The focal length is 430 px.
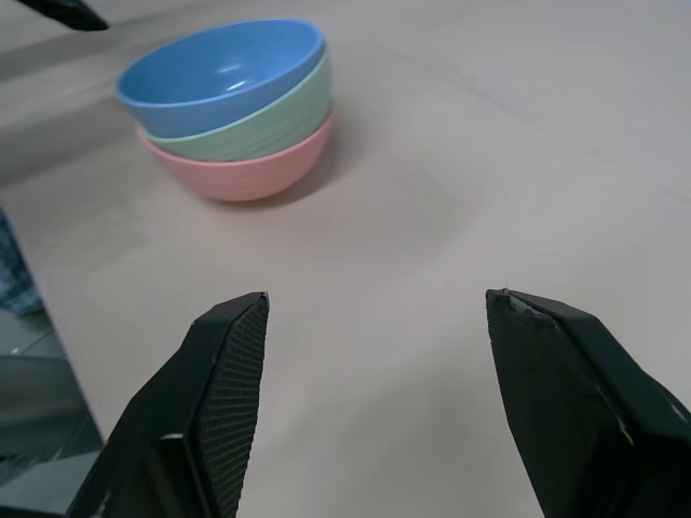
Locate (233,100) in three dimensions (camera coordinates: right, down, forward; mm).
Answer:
(-57, -84, 227)

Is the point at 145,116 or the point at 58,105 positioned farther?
the point at 58,105

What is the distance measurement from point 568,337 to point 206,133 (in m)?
0.218

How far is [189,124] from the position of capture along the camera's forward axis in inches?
9.22

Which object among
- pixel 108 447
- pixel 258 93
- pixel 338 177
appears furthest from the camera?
pixel 338 177

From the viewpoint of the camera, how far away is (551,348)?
72mm

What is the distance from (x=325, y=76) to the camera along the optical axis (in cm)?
26.1

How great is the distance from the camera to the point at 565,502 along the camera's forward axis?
2.63 inches

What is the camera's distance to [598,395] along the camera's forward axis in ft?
0.203

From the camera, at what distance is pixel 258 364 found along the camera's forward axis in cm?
9.0

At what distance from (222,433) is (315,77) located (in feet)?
0.743

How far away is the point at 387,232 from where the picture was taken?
28.0 centimetres

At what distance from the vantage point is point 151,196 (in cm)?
30.6

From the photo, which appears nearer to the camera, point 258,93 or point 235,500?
point 235,500

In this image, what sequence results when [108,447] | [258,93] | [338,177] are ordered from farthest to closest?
1. [338,177]
2. [258,93]
3. [108,447]

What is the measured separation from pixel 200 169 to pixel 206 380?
8.44 inches

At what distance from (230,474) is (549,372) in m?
0.056

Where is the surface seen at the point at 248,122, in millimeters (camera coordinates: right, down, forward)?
(-50, -75, 234)

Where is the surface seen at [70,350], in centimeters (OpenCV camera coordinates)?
(-14.7, 5.0, 23.0)

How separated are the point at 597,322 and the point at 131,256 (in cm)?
26.8

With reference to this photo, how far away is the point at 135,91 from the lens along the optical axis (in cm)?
27.3

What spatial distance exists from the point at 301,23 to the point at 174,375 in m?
0.287

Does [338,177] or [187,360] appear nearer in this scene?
[187,360]
